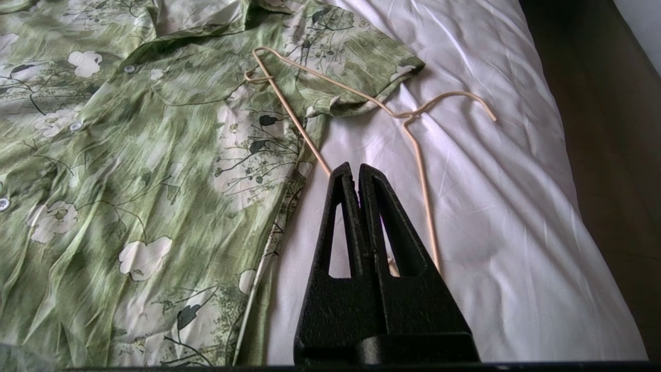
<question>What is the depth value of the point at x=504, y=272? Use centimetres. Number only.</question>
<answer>28.8</answer>
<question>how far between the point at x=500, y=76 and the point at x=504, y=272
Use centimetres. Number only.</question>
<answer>27.8</answer>
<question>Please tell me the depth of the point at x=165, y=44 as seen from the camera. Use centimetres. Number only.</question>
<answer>44.8</answer>
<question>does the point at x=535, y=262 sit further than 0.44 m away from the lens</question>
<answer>No.</answer>
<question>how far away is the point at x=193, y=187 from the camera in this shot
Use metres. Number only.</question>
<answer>0.328</answer>
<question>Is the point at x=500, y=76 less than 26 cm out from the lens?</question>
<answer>No.</answer>
